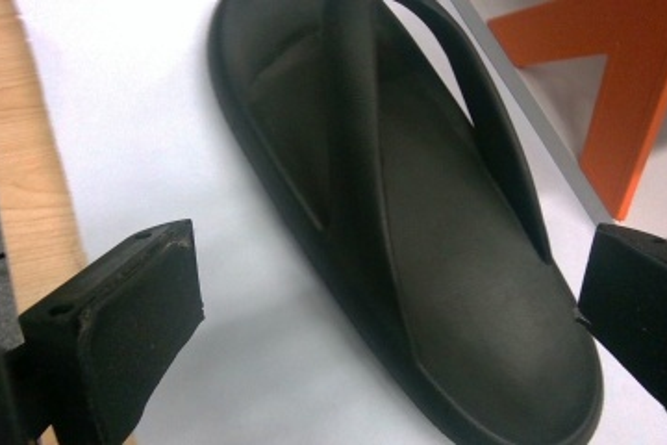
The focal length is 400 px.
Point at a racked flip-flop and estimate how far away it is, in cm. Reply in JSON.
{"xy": [397, 180], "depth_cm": 18.9}
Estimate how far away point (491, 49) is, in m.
0.258
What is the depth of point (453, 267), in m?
0.178
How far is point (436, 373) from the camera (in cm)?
15.9
